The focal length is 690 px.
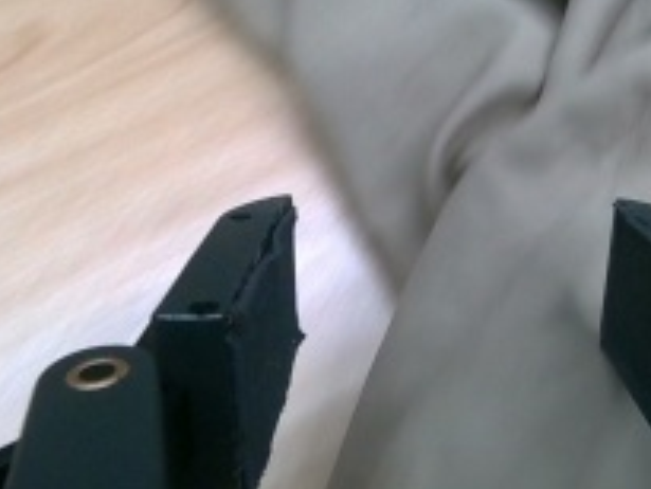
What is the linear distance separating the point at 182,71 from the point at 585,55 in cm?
9.9

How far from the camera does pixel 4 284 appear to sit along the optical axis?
0.485 feet

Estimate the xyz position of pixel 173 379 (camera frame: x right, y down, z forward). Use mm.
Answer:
(-16, 14, 76)

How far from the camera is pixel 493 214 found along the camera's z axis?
0.441 ft

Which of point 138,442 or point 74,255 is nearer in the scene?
point 138,442

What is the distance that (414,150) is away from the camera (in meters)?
0.155

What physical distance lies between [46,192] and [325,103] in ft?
0.215

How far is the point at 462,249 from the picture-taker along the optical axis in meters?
0.131

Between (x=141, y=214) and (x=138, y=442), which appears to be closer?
(x=138, y=442)

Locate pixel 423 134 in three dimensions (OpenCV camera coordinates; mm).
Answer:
(23, -25, 158)

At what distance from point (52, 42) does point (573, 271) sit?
0.448 ft

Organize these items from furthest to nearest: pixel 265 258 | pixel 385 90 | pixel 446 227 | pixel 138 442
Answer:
pixel 385 90 → pixel 446 227 → pixel 265 258 → pixel 138 442

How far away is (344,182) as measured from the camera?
15.5cm

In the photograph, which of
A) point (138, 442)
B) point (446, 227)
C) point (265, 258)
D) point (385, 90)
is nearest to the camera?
point (138, 442)

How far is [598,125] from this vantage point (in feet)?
0.500

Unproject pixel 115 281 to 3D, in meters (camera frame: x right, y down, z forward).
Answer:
(-0.043, 0.007, 0.148)

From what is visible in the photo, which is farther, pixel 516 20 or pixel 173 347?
pixel 516 20

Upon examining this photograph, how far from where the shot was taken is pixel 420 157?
0.155 m

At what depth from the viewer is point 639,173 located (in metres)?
0.145

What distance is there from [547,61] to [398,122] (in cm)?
4.1

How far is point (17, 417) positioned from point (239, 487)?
7.4 cm

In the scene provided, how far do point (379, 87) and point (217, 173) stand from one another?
0.141 feet

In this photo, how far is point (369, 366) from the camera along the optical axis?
0.130m
